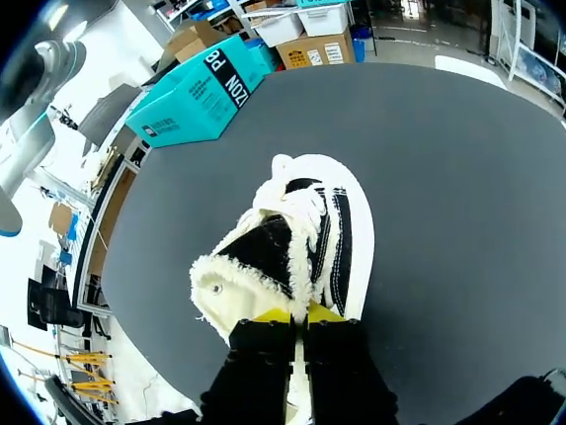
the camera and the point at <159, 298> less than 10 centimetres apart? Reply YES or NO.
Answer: NO
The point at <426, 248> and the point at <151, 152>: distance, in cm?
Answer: Estimated: 72.5 centimetres.
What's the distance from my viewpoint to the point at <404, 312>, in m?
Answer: I'd estimate 0.155 metres.
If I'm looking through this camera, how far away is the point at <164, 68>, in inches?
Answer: Looks like 67.1 inches.
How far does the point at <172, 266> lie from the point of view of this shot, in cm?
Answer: Looks like 29.7 centimetres.
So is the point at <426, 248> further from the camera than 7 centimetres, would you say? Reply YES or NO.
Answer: YES
